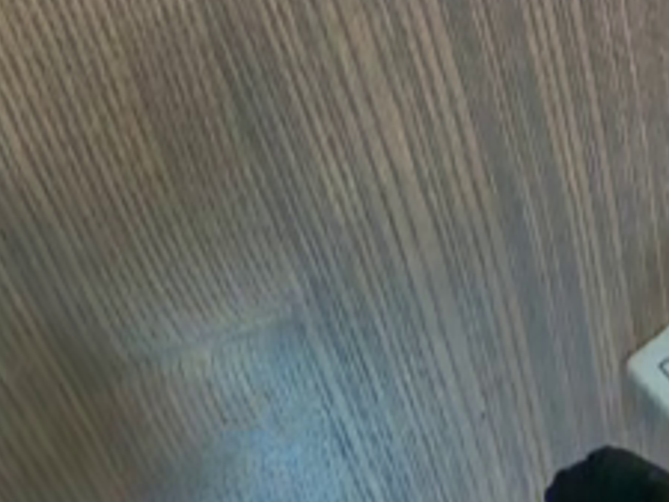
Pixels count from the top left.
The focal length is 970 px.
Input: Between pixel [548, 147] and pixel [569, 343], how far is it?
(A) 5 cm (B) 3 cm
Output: (A) 5 cm
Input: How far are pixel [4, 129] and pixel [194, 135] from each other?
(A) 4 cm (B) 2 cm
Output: (A) 4 cm
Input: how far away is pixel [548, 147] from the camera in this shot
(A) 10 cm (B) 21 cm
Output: (B) 21 cm
